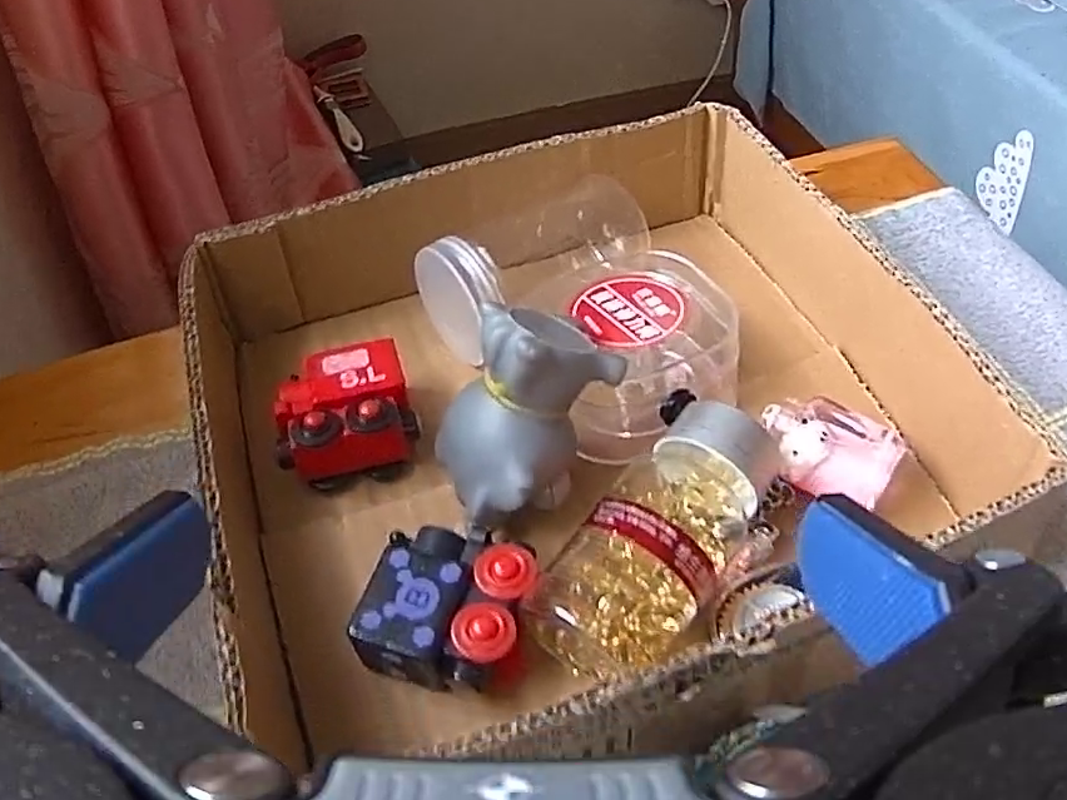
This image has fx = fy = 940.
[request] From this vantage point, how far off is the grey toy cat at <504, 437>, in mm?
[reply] 300
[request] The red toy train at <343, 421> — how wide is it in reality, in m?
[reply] 0.050
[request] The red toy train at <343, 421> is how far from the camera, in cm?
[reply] 33.6
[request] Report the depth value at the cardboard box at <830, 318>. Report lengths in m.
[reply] 0.373
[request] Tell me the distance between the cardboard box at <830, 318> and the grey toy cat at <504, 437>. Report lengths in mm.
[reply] 158
